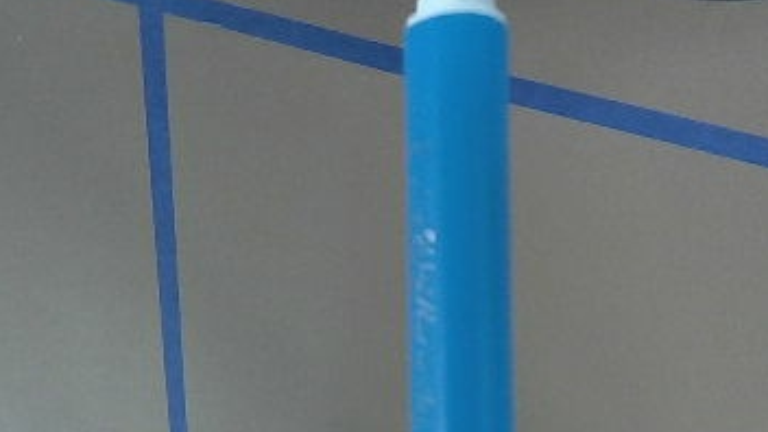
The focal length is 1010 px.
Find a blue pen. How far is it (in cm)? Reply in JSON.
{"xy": [457, 36], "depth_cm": 13.6}
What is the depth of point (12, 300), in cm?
49.7
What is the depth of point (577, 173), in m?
0.343
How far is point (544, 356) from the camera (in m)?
0.397
